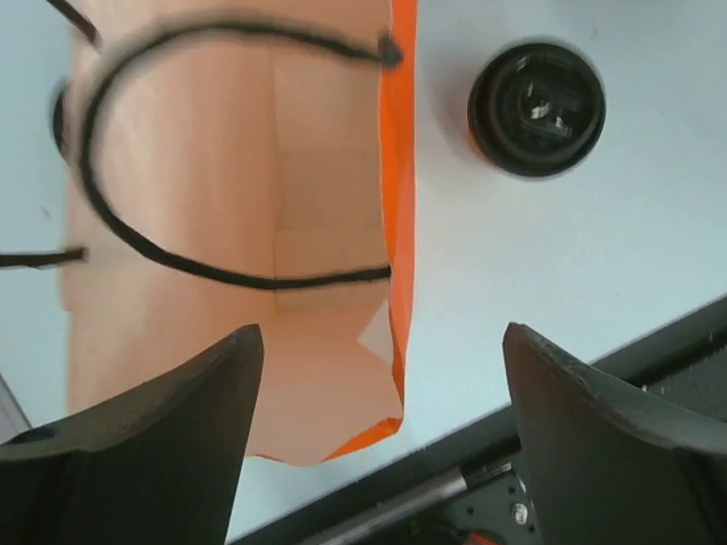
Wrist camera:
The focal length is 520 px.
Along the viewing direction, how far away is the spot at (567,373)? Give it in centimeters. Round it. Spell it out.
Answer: Ten centimetres
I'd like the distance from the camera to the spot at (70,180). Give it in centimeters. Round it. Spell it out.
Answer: Forty-four centimetres
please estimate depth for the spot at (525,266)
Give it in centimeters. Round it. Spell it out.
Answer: Forty-three centimetres
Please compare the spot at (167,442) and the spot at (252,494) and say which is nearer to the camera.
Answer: The spot at (167,442)
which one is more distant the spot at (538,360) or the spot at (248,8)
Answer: The spot at (248,8)
